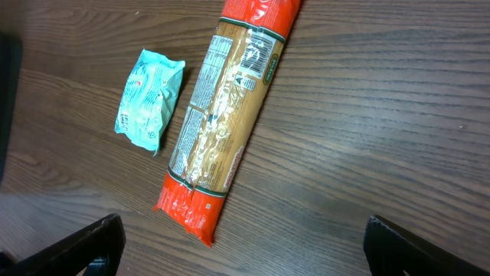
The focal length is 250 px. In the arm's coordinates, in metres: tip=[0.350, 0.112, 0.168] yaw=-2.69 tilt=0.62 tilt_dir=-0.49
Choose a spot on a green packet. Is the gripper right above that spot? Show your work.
Green packet: at (151, 88)
Spot straight below the gripper: (309, 180)
Gap right in the image ≈ -0.193 m
Gap up in the image ≈ 0.109 m
Image right, in the arm's axes = (cos(yaw), sin(yaw)) = (cos(-2.69), sin(-2.69)) = (-0.900, -0.436)
Image up, in the arm's axes = (-sin(yaw), cos(yaw)) = (0.436, -0.900)
Move = gap right * image right + gap up * image up = -0.193 * (-0.900, -0.436) + 0.109 * (0.436, -0.900) = (0.221, -0.014) m
New position = tip + move = (0.350, 0.112) + (0.221, -0.014) = (0.571, 0.098) m
Distance to move = sqrt(0.221^2 + (-0.014)^2) = 0.221 m
Lined up (within 0.02 m)? 0.221 >= 0.02, so no
